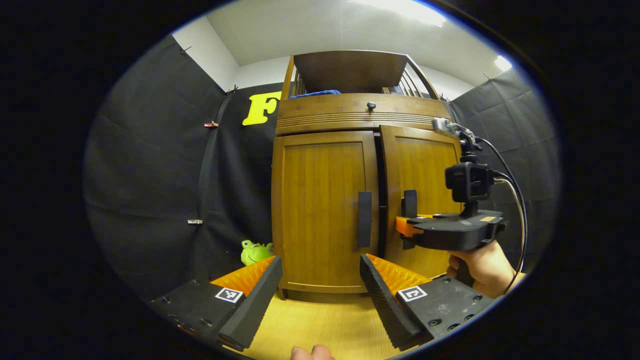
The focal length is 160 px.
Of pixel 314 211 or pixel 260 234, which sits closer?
pixel 314 211

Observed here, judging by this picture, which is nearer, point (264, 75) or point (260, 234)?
point (260, 234)

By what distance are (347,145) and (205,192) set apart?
3.079 feet

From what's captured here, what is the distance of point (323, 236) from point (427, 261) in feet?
0.942

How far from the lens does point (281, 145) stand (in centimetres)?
41.1

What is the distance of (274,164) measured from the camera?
404mm

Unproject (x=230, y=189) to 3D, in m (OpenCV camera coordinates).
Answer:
(-0.562, 0.060, 0.898)

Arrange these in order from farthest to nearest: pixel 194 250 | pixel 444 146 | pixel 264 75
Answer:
pixel 264 75 → pixel 194 250 → pixel 444 146

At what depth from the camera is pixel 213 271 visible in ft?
2.509

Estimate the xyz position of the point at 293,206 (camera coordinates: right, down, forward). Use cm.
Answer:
(-6.4, 7.2, 38.9)

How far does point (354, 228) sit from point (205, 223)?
3.138 feet

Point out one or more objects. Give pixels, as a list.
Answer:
- black cloth walls [150, 175]

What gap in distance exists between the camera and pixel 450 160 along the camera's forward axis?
32.3 cm

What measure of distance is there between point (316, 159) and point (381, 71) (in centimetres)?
71.2

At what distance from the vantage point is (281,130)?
42.4 cm

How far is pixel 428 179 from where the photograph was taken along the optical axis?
1.091 ft

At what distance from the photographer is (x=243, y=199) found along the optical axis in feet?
2.956

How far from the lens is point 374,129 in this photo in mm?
386
